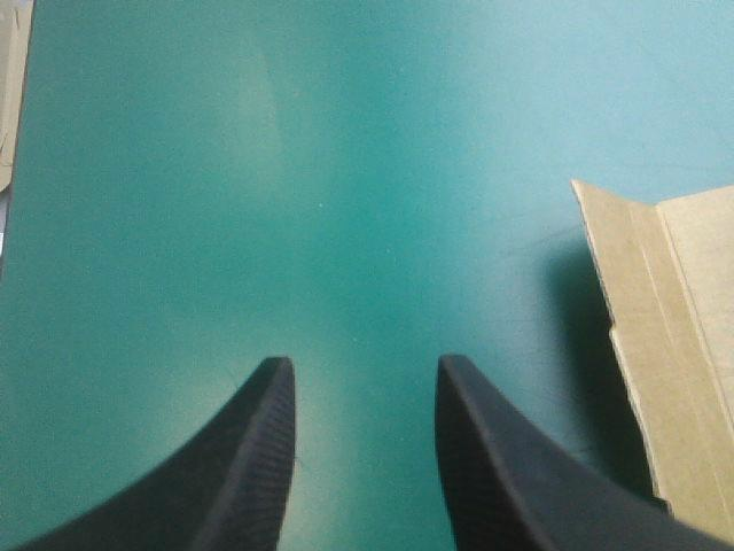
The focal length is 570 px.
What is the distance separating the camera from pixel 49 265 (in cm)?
37.5

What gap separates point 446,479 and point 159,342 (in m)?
0.274

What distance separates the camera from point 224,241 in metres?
0.350

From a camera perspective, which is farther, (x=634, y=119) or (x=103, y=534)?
(x=634, y=119)

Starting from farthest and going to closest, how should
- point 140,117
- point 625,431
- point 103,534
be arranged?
point 140,117, point 625,431, point 103,534

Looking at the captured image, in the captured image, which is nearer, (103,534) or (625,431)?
(103,534)

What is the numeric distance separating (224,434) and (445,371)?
4.3 centimetres

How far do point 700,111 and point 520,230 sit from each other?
4.38 inches

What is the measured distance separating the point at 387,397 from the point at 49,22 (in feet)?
1.196

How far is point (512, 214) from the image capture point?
12.33 inches

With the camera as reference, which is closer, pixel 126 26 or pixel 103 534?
pixel 103 534

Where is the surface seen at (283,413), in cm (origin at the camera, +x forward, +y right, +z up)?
(10.5, -1.5, -3.1)

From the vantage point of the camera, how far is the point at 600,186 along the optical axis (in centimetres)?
30.6

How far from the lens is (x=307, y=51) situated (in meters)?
0.366

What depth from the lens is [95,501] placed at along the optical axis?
13.05 inches

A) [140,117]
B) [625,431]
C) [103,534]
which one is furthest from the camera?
[140,117]

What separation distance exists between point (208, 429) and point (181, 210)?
0.962ft

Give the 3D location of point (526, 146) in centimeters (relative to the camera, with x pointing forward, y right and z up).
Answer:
(31.9, 9.2, 5.7)

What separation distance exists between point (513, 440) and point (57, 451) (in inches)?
13.56

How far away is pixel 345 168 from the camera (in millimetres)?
342

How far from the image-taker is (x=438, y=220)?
1.055 ft

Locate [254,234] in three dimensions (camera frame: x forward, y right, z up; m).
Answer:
(0.346, -0.066, 0.008)

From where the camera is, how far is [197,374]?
1.098 ft
